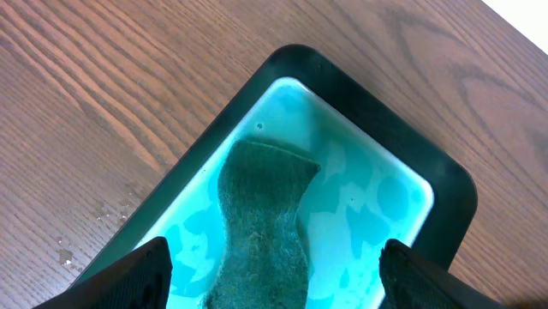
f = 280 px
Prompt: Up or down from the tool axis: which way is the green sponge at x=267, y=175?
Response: down

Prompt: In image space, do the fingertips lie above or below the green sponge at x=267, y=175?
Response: below

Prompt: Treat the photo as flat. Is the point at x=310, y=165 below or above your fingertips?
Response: above

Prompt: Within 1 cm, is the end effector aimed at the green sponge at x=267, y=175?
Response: no

